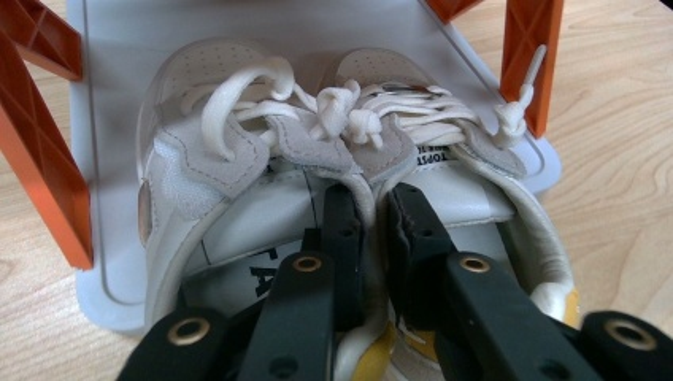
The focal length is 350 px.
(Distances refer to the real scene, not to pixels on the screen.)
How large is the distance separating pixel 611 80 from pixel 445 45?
0.426 ft

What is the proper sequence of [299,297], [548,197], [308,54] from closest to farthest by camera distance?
[299,297] → [548,197] → [308,54]

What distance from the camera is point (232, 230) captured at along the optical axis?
0.094 metres

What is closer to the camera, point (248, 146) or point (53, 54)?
point (248, 146)

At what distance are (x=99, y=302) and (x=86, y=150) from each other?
79 millimetres

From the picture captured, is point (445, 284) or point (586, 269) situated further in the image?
point (586, 269)

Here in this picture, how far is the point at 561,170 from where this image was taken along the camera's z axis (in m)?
0.205

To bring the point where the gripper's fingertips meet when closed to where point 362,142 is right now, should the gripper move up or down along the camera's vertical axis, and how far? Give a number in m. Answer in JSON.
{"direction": "up", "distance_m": 0.023}

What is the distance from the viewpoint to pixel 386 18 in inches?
9.82

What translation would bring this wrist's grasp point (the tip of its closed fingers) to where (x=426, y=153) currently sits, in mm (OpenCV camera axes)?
(20, -20, 1)

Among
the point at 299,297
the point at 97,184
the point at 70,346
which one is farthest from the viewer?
the point at 97,184

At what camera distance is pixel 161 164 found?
0.313 feet

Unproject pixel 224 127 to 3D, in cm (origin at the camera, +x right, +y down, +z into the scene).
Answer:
(-3.0, -1.7, 9.3)

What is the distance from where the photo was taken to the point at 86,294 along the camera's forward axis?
136 mm

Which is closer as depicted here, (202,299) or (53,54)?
(202,299)

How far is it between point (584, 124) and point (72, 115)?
30.6 cm

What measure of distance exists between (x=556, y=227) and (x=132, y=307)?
207mm

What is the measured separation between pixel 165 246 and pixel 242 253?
0.019m

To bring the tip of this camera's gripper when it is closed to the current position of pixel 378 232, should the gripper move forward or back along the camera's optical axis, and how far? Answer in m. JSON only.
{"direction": "back", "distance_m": 0.018}

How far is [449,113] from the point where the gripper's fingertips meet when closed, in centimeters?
4.4

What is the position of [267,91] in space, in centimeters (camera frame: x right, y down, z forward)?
(-2.1, -3.0, 10.5)

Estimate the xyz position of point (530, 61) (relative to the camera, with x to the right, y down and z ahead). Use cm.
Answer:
(10.8, -7.2, 18.9)

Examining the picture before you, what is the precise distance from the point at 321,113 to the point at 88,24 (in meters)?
0.208

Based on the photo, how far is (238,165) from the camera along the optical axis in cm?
9.1

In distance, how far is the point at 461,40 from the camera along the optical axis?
0.790 ft

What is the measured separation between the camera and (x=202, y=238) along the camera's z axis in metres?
0.093

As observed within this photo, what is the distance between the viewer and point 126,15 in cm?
22.4
